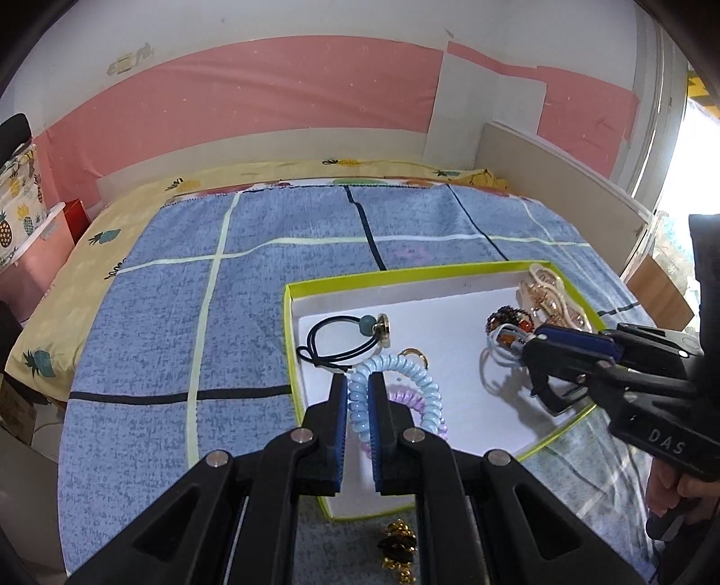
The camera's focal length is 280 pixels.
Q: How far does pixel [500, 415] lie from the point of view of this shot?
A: Roughly 0.160 m.
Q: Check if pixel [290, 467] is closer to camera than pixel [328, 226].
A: Yes.
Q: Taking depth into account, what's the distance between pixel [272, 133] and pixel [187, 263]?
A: Roughly 1.080 m.
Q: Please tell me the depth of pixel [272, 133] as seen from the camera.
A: Roughly 1.008 m.
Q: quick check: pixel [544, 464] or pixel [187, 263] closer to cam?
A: Pixel [544, 464].
